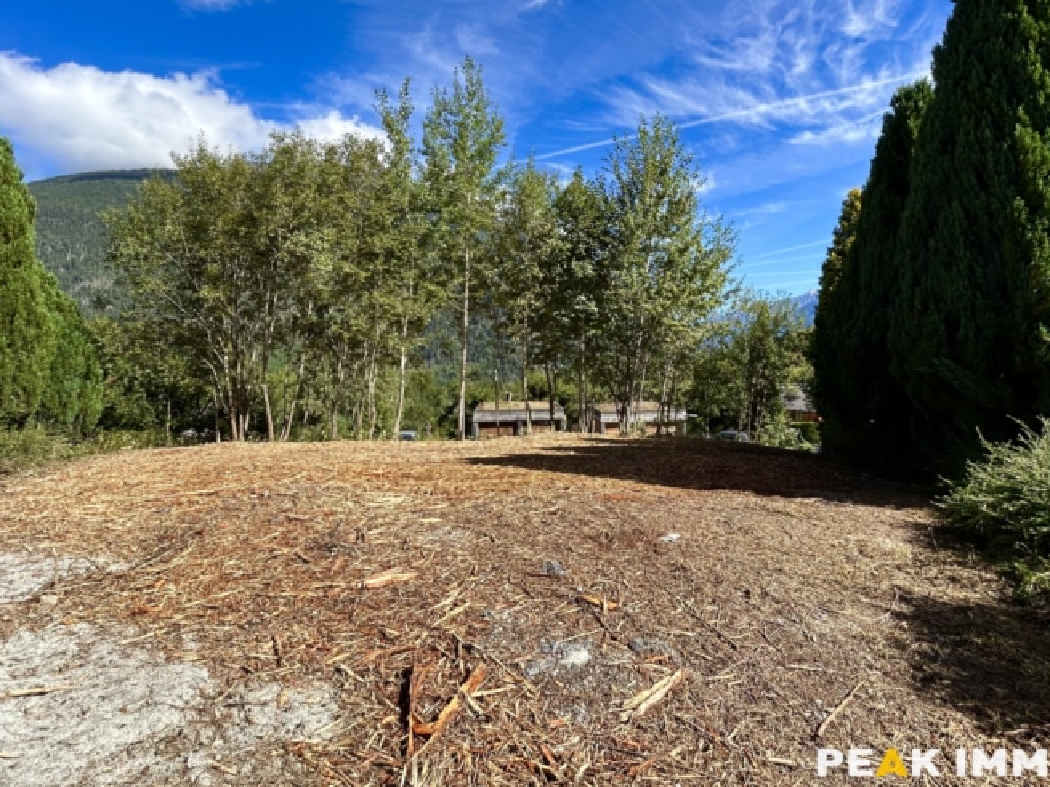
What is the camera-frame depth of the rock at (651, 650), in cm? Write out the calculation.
Edges: (628, 645), (677, 650)
Real span parallel to the image plane ≈ 15.8 cm
Span in pixels = √((677 − 628)² + (650 − 645)²) = 49 px
Focal length ≈ 590 px
Distance = focal length × real span ÷ span in pixels = 590 × 15.8 ÷ 49 = 190.2 cm
